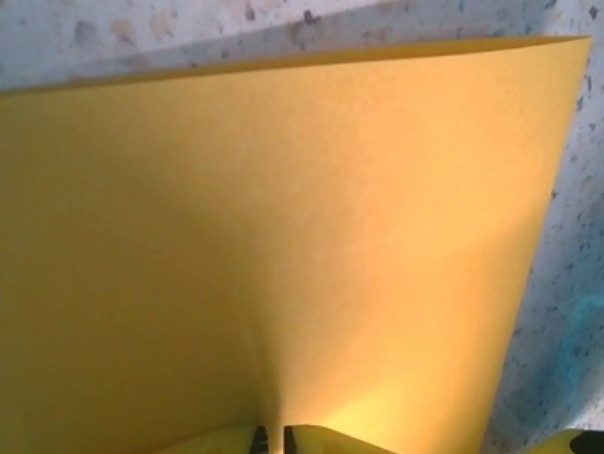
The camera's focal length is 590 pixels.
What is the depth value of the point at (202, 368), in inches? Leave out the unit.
3.1
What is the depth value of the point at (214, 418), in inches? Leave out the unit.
3.3
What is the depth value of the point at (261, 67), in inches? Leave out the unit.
2.7
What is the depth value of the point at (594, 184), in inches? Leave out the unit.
5.2
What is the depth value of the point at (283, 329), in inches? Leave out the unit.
3.4
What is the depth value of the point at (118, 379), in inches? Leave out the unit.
2.8
